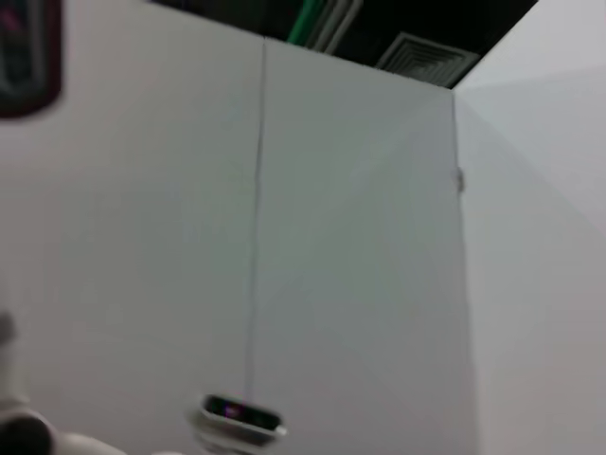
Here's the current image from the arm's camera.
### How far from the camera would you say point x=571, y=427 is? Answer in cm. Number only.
78

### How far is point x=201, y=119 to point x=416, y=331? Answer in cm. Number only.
49

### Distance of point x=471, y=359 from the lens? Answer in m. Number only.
0.98

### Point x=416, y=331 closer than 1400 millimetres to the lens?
yes

